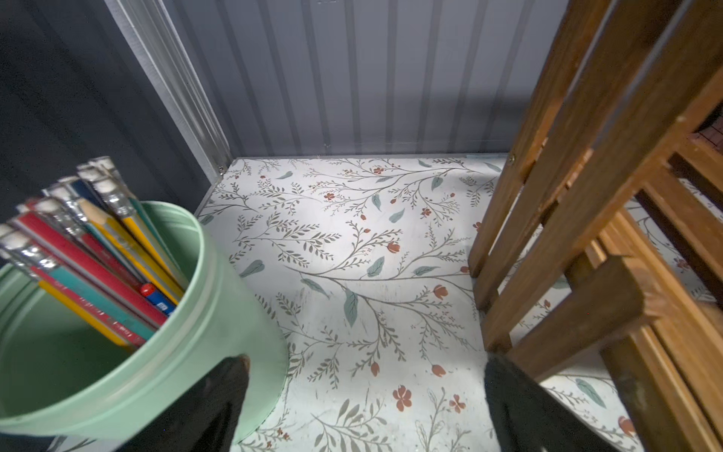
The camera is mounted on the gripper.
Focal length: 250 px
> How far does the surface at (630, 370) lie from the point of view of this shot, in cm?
About 10.1 centimeters.
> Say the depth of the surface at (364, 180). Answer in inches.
That's 15.7 inches.
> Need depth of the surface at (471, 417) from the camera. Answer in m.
Looks like 0.206 meters.
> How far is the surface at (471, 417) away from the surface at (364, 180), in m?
Around 0.300 meters, point to point.
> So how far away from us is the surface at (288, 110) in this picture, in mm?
Maybe 433 millimeters.
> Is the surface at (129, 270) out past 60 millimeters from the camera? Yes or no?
yes
